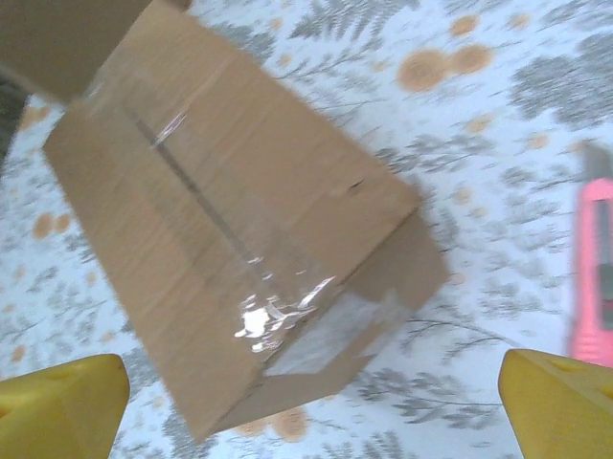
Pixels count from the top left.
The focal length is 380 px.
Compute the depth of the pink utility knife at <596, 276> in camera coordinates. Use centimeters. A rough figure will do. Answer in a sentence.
The estimated depth of the pink utility knife at <596, 276> from the camera is 25 centimetres.
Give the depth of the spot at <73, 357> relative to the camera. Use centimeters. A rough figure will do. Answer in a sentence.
The depth of the spot at <73, 357> is 41 centimetres.
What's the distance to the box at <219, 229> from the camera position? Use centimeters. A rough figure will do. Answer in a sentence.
The range from the camera to the box at <219, 229> is 17 centimetres.
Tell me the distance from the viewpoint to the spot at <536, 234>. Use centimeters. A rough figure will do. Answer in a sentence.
Relative to the camera, the spot at <536, 234> sits at a depth of 27 centimetres.
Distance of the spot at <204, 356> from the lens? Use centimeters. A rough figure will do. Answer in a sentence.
The range from the camera to the spot at <204, 356> is 16 centimetres.
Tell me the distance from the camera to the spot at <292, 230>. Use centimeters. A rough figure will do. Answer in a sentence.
Measured from the camera, the spot at <292, 230> is 16 centimetres away.
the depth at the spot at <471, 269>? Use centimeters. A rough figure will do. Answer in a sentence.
The spot at <471, 269> sits 28 centimetres from the camera.
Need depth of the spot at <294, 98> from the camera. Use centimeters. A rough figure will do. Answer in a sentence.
The distance between the lens and the spot at <294, 98> is 18 centimetres.
